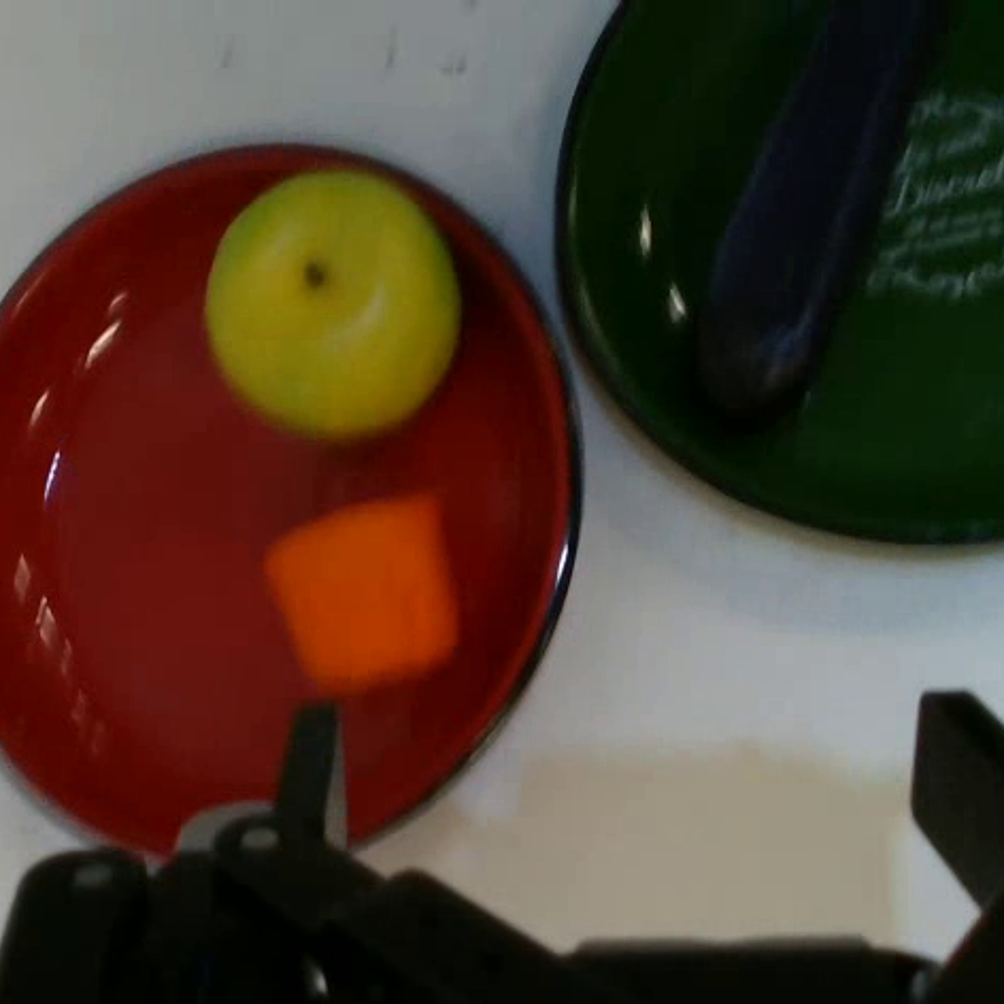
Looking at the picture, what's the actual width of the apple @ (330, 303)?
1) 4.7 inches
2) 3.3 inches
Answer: 2
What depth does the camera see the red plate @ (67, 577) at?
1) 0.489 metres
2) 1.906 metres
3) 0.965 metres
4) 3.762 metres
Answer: 1
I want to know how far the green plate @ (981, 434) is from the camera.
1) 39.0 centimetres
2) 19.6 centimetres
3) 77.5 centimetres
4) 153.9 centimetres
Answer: 1
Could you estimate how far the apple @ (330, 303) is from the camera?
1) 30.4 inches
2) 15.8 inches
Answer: 2
